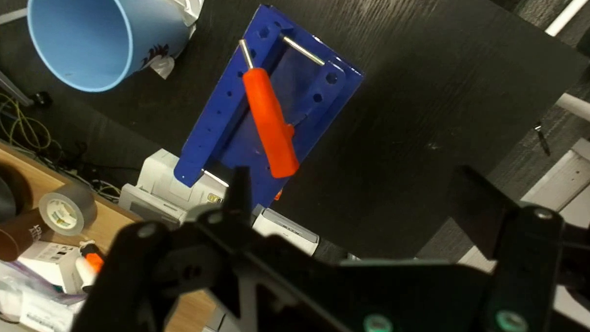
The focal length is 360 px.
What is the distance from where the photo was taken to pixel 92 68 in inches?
12.66

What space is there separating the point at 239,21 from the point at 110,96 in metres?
0.20

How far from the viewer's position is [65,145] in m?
1.71

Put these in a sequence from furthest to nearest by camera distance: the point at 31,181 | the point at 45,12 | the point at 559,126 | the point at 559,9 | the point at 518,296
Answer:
the point at 559,126 → the point at 559,9 → the point at 31,181 → the point at 45,12 → the point at 518,296

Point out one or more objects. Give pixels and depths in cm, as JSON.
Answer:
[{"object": "dark-blue platform", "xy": [218, 116], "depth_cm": 33.8}, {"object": "tape roll", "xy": [65, 211], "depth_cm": 84.3}, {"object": "light-blue cup", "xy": [81, 38], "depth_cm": 32.4}]

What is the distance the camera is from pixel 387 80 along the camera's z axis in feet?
1.24

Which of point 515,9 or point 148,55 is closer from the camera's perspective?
point 148,55

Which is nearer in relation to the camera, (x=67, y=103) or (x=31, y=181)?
(x=31, y=181)

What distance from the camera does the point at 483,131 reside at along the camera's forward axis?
380mm

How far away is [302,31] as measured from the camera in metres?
0.37

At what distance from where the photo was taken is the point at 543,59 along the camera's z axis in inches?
13.48

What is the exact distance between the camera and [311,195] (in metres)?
0.45

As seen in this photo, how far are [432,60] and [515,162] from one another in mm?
1251

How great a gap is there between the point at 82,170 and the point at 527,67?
6.259 feet

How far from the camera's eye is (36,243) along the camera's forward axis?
34.80 inches

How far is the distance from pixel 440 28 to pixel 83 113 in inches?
66.21

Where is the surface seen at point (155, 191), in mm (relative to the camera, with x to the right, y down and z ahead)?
(-581, 107, 1479)

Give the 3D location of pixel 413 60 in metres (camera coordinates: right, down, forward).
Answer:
(0.121, -0.109, 0.365)
